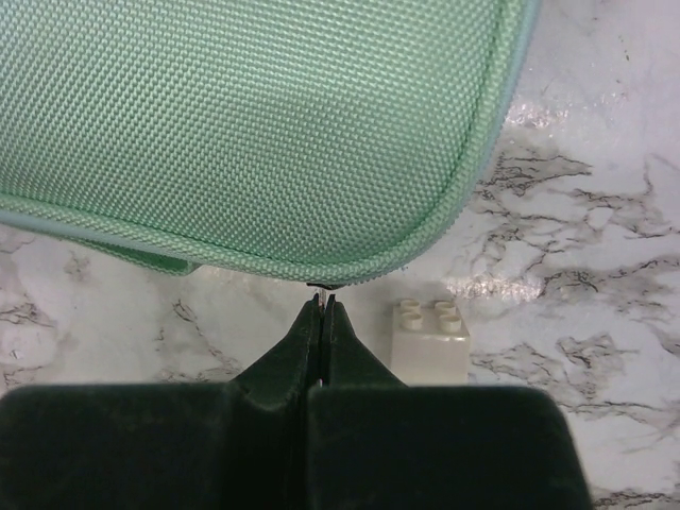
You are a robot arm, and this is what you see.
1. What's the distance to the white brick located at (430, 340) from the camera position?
171 mm.
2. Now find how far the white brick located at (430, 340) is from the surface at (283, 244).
95 mm.
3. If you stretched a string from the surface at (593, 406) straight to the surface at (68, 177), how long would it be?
234 mm.
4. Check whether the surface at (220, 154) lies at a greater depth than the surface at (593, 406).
No.
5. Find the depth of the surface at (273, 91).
92 mm.
